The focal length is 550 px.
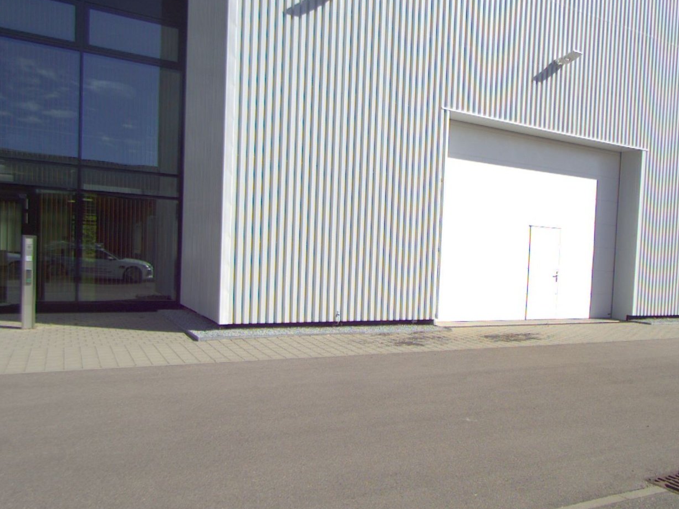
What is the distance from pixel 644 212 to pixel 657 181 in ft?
3.25

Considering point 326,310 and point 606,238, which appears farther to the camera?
point 606,238

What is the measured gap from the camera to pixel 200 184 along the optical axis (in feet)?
35.6

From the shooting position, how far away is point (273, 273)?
9852mm

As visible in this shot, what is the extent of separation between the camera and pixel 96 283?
12102 mm

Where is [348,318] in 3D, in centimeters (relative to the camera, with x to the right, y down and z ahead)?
(19, 120, 1058)

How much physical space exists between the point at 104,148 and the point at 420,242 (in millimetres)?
7104

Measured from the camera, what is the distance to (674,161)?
15.0m

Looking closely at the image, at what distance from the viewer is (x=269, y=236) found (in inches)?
383

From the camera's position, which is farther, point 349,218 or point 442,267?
point 442,267

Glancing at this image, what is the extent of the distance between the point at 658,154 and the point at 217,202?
39.4 feet

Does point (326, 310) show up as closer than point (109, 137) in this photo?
Yes

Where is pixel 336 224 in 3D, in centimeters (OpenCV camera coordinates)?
(-6, -54, 1039)

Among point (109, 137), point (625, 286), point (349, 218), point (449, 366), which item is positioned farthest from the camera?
point (625, 286)

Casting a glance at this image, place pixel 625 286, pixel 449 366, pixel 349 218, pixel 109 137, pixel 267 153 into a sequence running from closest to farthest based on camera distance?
pixel 449 366 < pixel 267 153 < pixel 349 218 < pixel 109 137 < pixel 625 286

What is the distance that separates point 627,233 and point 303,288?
9.47m

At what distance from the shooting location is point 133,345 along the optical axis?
7776 mm

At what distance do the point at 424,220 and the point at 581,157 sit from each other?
227 inches

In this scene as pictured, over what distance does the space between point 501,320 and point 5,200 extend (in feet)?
35.6

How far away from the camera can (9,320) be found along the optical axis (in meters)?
9.76

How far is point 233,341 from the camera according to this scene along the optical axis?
27.7 feet

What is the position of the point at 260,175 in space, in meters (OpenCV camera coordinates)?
(-1.39, -1.32, 9.72)

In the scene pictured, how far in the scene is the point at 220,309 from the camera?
371 inches
